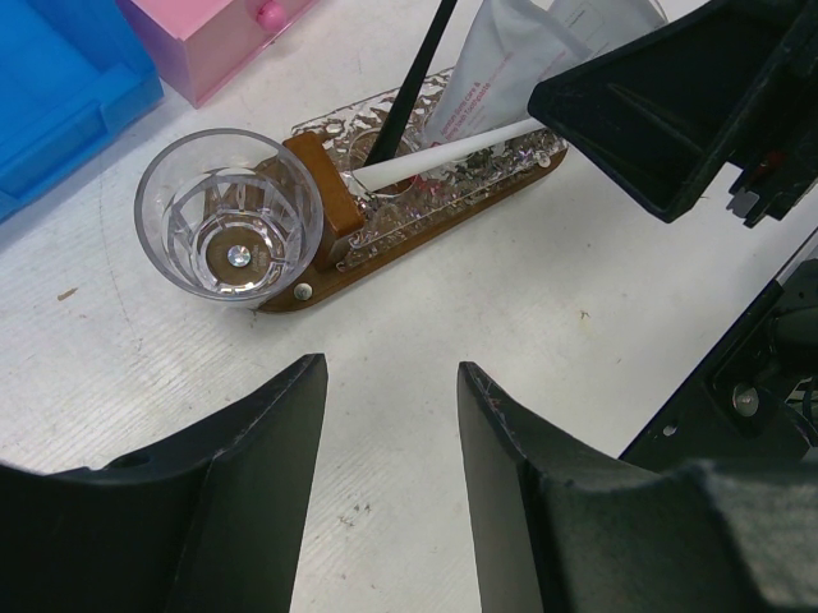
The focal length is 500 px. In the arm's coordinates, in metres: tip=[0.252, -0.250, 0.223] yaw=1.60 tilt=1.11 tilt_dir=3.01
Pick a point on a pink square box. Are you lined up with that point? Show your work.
Pink square box: at (200, 41)
Going straight down, the gripper lands at: (310, 394)
Offset right in the picture ≈ -0.082 m
Offset up in the picture ≈ 0.201 m
Picture right, in the arm's axes = (cos(yaw), sin(yaw)) = (cos(1.60), sin(1.60)) = (-0.029, 1.000)
Picture up, in the arm's axes = (-sin(yaw), cos(yaw)) = (-1.000, -0.029)
Move = offset right × picture right + offset up × picture up = -0.082 × (-0.029, 1.000) + 0.201 × (-1.000, -0.029) = (-0.199, -0.088) m
Goal = tip + move = (0.252, -0.250) + (-0.199, -0.088) = (0.053, -0.338) m
Length of the move = √((-0.199)² + (-0.088)²) = 0.218 m
Lined up (within 0.02 m)? 0.218 ≥ 0.02, so no
